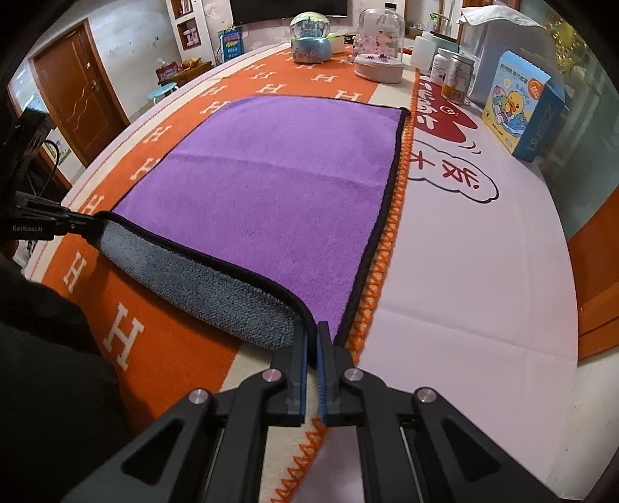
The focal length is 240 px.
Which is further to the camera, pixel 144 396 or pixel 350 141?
pixel 350 141

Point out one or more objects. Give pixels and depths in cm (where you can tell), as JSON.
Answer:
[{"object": "glass dome", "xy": [381, 46]}, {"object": "blue duck-printed box", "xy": [522, 104]}, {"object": "white mat", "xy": [484, 271], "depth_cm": 16.7}, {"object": "snow globe", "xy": [310, 39]}]

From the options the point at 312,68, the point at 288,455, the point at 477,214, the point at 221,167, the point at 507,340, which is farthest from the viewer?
the point at 312,68

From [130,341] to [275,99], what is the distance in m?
0.379

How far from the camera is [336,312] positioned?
154mm

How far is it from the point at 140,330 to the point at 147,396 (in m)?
0.056

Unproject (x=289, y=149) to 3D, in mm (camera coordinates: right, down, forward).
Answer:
(-23, -127, 236)

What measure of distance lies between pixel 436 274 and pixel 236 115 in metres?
0.339

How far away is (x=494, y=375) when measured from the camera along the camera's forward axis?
12.7 cm

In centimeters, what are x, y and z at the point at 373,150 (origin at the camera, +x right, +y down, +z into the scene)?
(6.8, -12.6, 22.9)

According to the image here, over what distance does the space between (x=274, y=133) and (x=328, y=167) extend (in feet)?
0.319

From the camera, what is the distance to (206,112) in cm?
32.5

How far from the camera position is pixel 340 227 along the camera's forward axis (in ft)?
0.607

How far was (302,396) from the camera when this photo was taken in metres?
0.069

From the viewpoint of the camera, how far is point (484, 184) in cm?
21.8

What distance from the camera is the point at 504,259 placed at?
0.171 meters

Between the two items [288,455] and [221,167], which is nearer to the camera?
[288,455]

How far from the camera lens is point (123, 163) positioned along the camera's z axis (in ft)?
0.920
